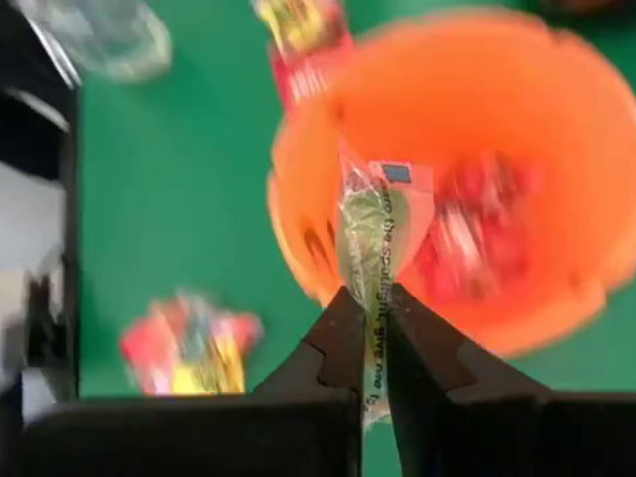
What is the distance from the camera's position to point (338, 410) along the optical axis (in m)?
0.038

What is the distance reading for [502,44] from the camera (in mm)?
218

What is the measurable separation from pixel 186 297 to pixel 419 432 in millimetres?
338

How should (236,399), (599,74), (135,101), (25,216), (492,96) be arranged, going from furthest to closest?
(25,216) → (135,101) → (492,96) → (599,74) → (236,399)

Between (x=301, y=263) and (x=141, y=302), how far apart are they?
24.1 cm

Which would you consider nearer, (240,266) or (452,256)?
(452,256)

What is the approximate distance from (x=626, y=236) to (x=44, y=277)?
45.5 centimetres

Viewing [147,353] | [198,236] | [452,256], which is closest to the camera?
[452,256]

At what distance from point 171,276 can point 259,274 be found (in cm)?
8.7

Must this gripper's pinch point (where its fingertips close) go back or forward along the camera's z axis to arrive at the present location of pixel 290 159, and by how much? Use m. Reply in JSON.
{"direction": "forward", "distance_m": 0.128}

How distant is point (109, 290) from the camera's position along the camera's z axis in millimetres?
410

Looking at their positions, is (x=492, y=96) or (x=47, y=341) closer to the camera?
(x=492, y=96)

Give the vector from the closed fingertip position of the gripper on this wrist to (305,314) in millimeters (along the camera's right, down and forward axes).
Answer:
(-23, 43, 236)

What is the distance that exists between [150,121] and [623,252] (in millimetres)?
433

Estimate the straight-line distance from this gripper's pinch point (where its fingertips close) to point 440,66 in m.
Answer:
0.180

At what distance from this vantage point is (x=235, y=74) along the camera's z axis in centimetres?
43.7

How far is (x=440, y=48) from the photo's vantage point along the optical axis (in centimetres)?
23.0

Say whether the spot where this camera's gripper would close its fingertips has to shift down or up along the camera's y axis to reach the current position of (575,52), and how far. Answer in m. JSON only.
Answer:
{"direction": "up", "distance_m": 0.107}

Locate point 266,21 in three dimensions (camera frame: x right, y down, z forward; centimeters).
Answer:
(-4.9, -20.9, 41.5)

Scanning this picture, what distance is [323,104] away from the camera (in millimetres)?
246

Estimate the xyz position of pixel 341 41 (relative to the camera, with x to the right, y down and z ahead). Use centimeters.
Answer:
(2.2, -18.6, 40.5)

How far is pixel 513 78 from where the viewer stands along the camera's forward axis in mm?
221

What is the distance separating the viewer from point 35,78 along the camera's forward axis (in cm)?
53.7

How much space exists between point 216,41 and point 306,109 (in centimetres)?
27.8

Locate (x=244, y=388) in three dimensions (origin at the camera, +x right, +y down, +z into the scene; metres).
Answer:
(-0.058, 0.120, 0.343)

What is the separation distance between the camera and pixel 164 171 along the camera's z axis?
43.0cm

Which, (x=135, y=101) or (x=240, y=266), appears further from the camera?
(x=135, y=101)
